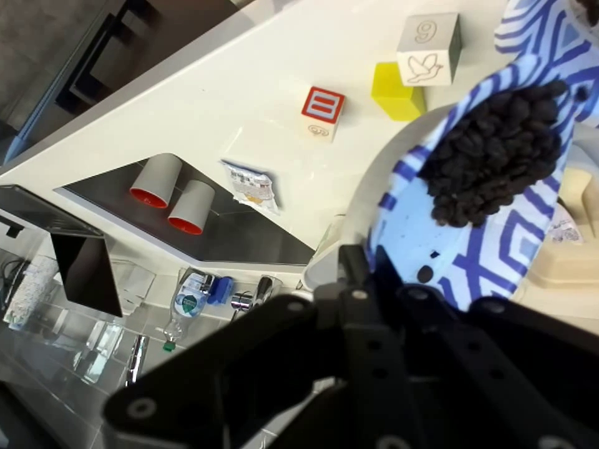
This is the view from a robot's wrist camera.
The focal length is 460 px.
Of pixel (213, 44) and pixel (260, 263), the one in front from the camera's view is pixel (213, 44).
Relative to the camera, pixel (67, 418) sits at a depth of 162.4 cm.
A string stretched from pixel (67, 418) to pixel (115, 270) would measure 64.5 cm.
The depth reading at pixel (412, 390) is 9.2 cm.
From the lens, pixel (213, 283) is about 115.5 cm away.
